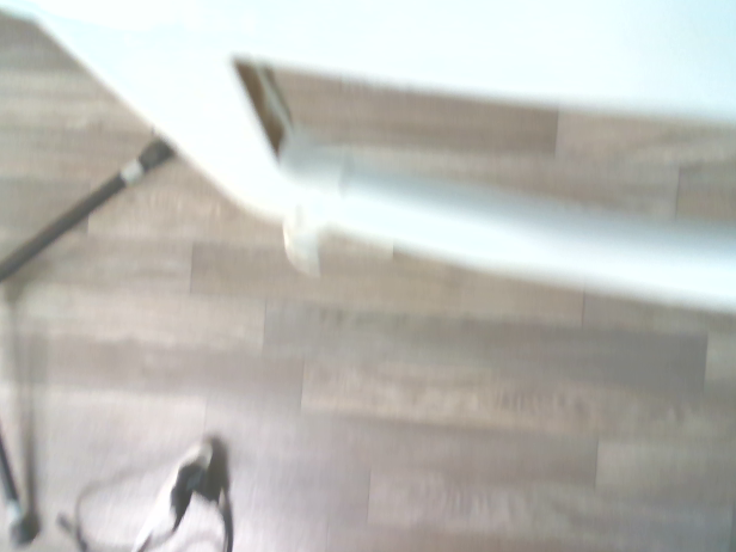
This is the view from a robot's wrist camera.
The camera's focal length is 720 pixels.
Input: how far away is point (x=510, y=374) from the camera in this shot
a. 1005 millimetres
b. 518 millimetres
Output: a
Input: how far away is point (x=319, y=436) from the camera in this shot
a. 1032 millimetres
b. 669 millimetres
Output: a
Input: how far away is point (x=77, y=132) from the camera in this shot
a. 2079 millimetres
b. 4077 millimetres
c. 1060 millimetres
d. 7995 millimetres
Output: c
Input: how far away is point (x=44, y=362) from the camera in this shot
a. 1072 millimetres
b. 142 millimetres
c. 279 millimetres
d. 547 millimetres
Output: a
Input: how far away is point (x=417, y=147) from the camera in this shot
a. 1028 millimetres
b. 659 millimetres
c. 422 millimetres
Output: a
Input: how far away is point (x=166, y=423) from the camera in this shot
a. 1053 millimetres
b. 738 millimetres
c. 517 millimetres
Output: a
